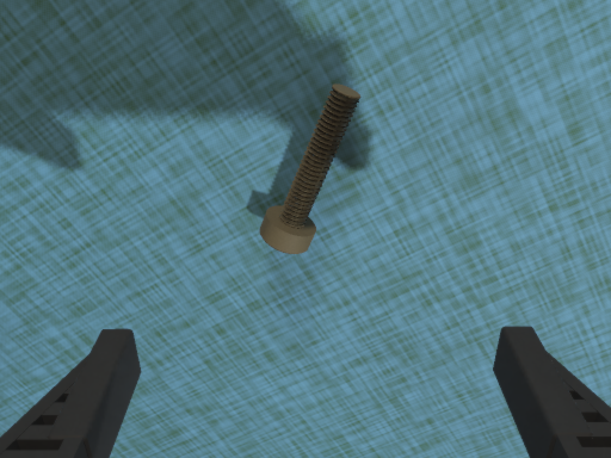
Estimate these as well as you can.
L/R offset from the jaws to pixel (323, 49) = Right 0.1 in.
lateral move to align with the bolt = Left 0.3 in.
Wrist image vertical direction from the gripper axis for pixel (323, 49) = Up.
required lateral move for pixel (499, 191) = Right.
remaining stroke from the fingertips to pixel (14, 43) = 3.0 in.
